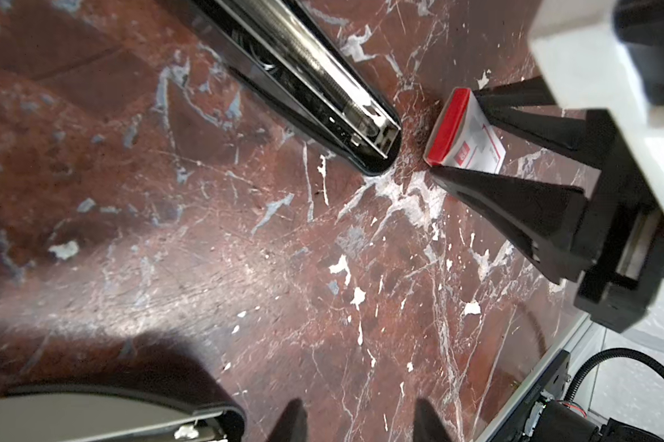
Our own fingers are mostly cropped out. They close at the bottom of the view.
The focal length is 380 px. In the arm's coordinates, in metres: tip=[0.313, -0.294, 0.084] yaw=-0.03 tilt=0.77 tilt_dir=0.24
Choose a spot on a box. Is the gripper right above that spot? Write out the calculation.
Box: at (465, 137)
Going straight down, the gripper lands at: (221, 305)
Offset right in the image ≈ 0.124 m
Offset up in the image ≈ 0.052 m
Image right, in the arm's axes = (cos(yaw), sin(yaw)) = (cos(-0.03), sin(-0.03)) = (1.000, -0.030)
Image up, in the arm's axes = (-sin(yaw), cos(yaw)) = (0.030, 1.000)
Move = offset right × image right + offset up × image up = 0.124 × (1.000, -0.030) + 0.052 × (0.030, 1.000) = (0.126, 0.048) m
Target = tip + move = (0.313, -0.294) + (0.126, 0.048) = (0.439, -0.246) m
Length of the move = √(0.126² + 0.048²) = 0.135 m
Lined up (within 0.02 m)? 0.135 ≥ 0.02, so no
